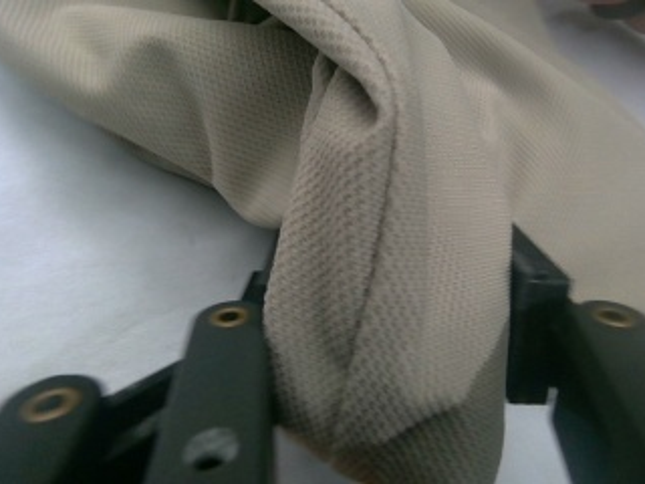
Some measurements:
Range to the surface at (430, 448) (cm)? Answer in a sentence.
Seen from the camera, the surface at (430, 448) lies at a depth of 7.1 cm.

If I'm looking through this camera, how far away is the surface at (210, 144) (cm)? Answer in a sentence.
Measured from the camera, the surface at (210, 144) is 10.0 cm away.

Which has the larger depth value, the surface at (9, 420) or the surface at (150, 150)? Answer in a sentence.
Comparing the surface at (9, 420) with the surface at (150, 150), the object at greater depth is the surface at (150, 150).

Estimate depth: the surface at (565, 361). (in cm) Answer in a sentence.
In this image, the depth of the surface at (565, 361) is roughly 6.9 cm.

